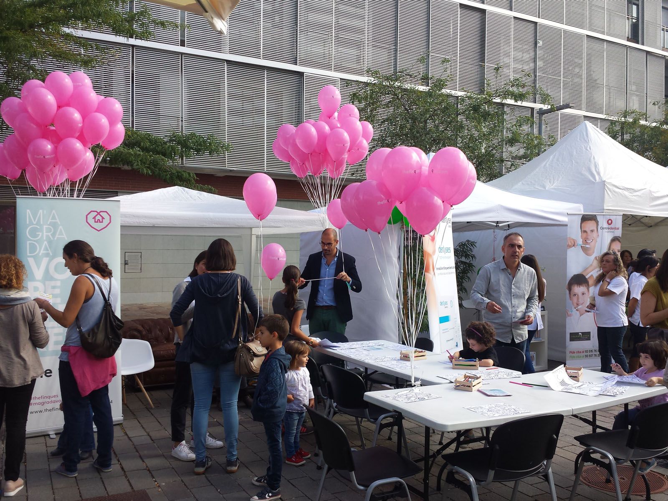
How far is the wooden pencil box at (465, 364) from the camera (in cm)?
435.5
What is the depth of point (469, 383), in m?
3.766
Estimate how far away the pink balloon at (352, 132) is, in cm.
713.5
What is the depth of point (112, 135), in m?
6.539
